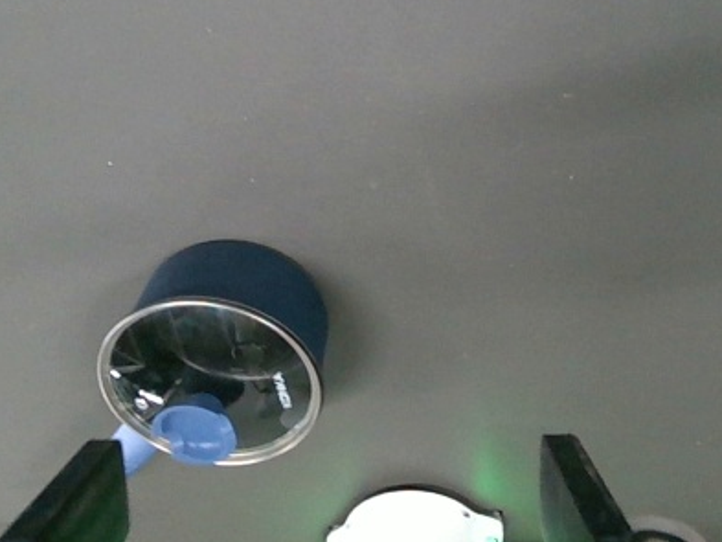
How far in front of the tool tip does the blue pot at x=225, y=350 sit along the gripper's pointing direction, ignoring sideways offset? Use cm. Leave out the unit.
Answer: 34.7
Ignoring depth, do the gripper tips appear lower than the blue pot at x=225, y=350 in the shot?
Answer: yes
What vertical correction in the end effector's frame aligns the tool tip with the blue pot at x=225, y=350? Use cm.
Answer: down: 6.7
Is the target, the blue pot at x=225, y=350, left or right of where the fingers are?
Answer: left
